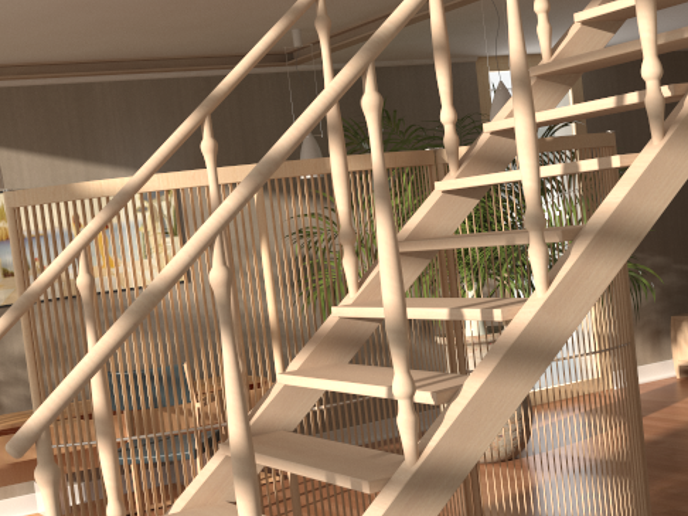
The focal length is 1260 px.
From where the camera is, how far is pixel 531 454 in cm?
704

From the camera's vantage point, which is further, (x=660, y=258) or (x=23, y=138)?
(x=660, y=258)

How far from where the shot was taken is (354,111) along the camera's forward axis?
8.03 m

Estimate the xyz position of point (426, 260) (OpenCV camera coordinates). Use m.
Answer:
(0.26, 0.01, 3.97)

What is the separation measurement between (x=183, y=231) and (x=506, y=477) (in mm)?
2396

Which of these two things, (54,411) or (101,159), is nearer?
(54,411)

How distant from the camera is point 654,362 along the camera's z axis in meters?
9.21

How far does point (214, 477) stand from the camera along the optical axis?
3.59 m

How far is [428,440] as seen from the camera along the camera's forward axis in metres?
2.89

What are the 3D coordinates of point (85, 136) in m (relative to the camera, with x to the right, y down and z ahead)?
(-1.47, -0.68, 7.17)

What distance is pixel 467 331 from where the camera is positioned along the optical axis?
7.02 m

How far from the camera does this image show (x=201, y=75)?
7.52 metres

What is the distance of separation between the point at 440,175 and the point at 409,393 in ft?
5.41

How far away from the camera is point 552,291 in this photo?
3035 millimetres

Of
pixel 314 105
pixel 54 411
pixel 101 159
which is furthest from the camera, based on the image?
pixel 101 159

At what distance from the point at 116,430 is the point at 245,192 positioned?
3998 millimetres

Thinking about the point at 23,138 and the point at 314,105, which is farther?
the point at 23,138

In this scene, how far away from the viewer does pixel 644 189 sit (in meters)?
3.19

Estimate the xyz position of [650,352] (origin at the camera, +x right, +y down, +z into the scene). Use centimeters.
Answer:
(225, 69, 920)

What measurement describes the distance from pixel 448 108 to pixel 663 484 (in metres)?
2.78

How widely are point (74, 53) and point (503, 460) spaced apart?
320cm

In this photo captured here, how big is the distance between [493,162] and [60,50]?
3.27m

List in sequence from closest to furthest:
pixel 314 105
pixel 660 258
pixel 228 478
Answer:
pixel 314 105 < pixel 228 478 < pixel 660 258
